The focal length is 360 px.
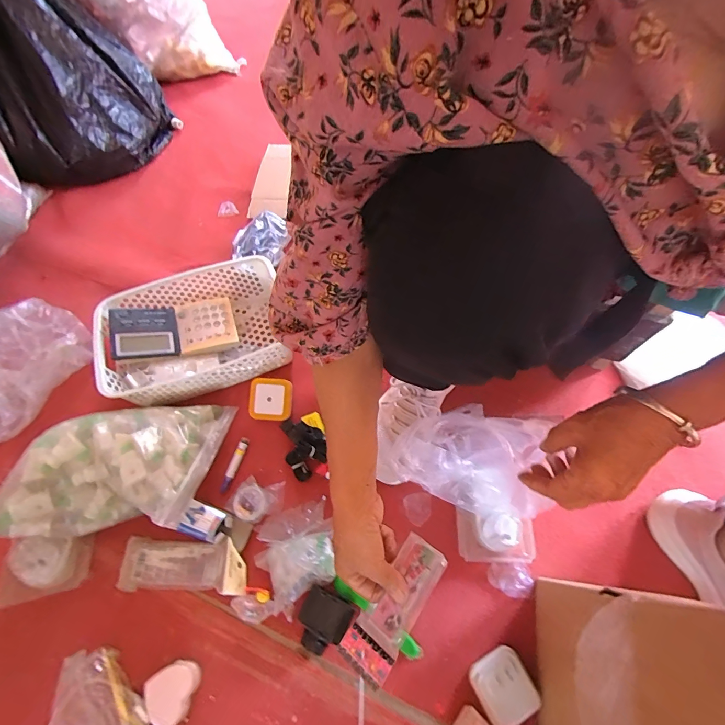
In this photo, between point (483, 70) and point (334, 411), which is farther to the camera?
point (334, 411)

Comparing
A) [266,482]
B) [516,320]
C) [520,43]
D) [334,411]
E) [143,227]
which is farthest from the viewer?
[143,227]

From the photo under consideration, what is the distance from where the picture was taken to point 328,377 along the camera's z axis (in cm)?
35.9

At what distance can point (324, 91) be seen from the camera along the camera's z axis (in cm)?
15.7

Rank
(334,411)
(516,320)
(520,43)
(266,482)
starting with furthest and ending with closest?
(266,482) > (516,320) > (334,411) > (520,43)

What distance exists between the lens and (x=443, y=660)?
1.466 feet

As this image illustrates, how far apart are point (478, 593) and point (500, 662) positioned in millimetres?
72

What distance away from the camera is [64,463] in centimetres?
46.4

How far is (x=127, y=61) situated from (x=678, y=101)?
1.269 metres

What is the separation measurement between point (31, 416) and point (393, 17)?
0.730m

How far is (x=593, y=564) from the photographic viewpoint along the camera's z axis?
1.628ft

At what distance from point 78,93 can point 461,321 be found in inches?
38.70

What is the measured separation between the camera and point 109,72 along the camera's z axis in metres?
0.842

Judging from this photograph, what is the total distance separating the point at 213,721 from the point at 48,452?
0.382 m

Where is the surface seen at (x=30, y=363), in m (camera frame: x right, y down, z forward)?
(-0.529, 0.002, 0.578)

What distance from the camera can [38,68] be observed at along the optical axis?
0.839 m

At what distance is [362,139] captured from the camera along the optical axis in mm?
158

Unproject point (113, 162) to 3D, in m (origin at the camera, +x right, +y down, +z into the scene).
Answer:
(-0.578, -0.465, 0.845)

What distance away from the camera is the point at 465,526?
49.3 cm

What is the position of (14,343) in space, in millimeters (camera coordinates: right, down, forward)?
(-553, -30, 578)

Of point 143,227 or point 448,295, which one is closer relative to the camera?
point 448,295

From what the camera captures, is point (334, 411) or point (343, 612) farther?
point (343, 612)

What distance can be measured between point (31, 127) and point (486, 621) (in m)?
1.275
